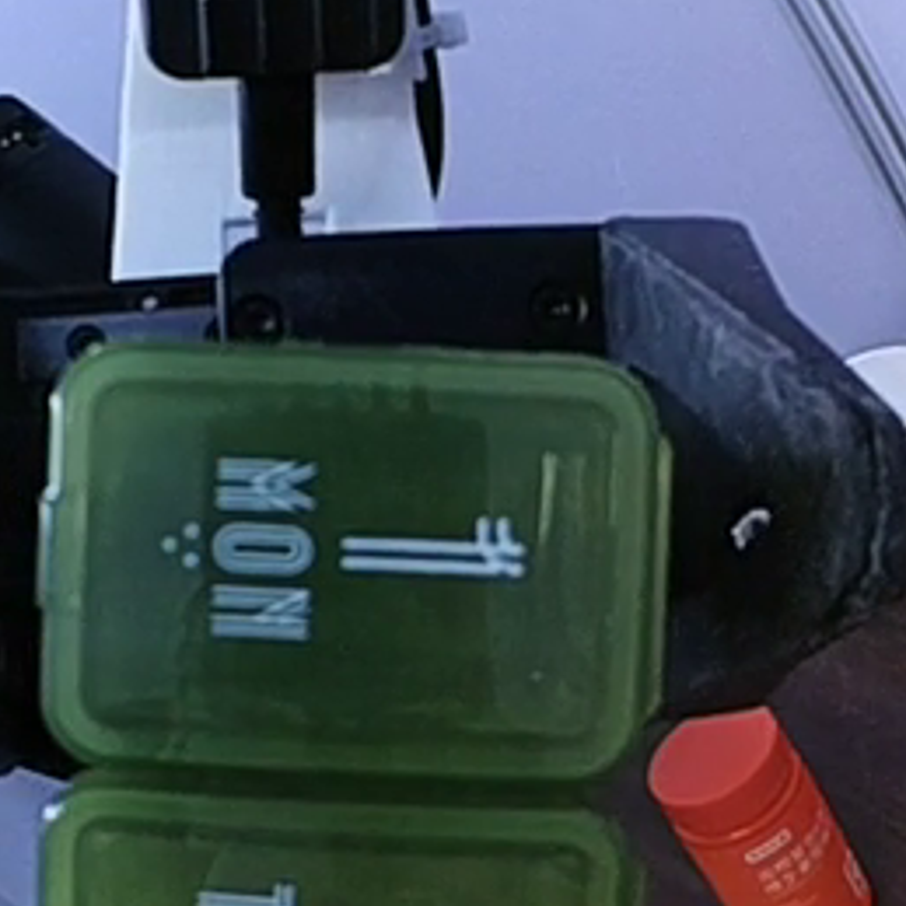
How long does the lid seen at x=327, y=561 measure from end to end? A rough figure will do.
The longest measurement of the lid seen at x=327, y=561 is around 4 centimeters.
